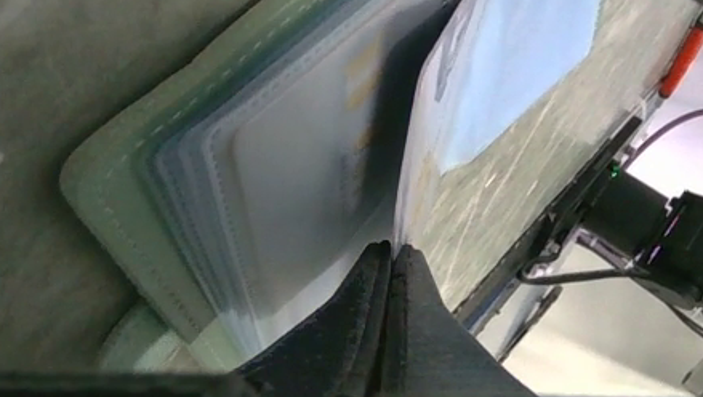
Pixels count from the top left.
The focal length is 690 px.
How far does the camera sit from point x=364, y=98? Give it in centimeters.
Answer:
11.8
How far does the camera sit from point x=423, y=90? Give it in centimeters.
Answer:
12.6
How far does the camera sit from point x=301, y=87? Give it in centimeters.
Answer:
10.0
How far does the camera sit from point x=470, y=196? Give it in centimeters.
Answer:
27.1
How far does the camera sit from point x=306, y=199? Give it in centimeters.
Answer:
12.2
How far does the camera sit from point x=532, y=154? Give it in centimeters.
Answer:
32.8
